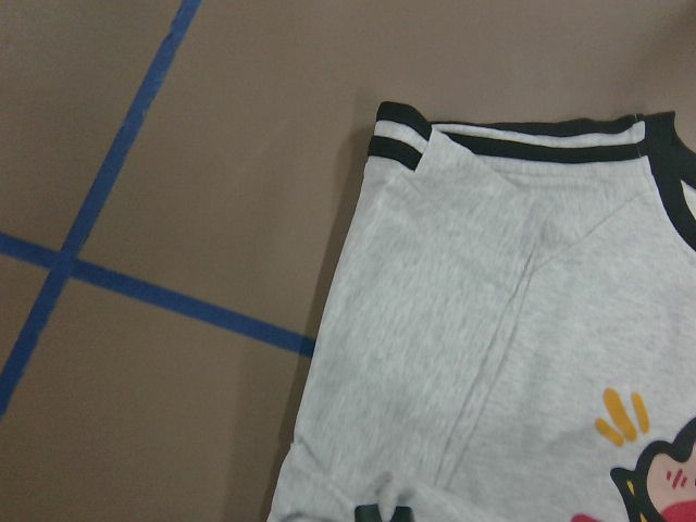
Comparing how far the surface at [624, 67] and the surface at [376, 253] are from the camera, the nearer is the surface at [376, 253].
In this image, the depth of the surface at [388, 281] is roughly 0.25 m.
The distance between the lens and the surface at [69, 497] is 0.21 m.
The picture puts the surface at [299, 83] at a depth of 0.28 m.
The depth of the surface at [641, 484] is 0.27 m.
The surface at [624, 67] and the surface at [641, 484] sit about 0.26 m from each other.
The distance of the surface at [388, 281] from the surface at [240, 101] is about 0.12 m.
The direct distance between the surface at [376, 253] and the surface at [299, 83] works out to 0.11 m.
